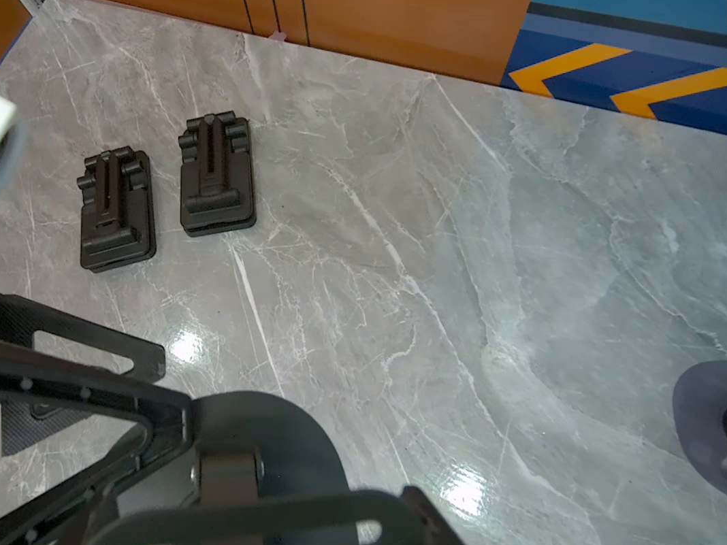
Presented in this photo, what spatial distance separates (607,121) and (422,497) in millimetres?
438

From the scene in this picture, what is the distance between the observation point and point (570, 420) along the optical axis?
0.37m

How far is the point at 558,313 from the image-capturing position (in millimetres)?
396

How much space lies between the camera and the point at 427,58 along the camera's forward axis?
18.93 inches

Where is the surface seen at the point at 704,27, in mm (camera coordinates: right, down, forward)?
(235, -165, 385)

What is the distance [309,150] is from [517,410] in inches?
10.65

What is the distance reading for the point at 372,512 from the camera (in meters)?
0.08

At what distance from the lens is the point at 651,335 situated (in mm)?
392

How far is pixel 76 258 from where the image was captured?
40.7 cm

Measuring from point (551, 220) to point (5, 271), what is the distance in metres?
0.52

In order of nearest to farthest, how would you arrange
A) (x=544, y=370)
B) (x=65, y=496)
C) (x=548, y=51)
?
(x=65, y=496) → (x=544, y=370) → (x=548, y=51)

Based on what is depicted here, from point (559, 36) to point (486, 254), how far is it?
18.0 centimetres

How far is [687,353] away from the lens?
0.39 metres

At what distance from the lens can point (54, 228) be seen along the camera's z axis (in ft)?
1.37

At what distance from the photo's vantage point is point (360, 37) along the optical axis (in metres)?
0.48

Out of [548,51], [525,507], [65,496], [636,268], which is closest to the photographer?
[65,496]

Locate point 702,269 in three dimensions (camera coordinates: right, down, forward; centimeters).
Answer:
(24.2, -0.4, 40.9)

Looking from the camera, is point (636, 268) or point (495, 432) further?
point (636, 268)

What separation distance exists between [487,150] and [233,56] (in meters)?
0.28

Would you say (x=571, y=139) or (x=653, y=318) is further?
(x=571, y=139)

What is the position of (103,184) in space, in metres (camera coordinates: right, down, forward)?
(-0.255, -0.081, 0.402)

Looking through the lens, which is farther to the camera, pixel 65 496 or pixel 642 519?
pixel 642 519

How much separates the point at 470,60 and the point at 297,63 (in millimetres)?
171
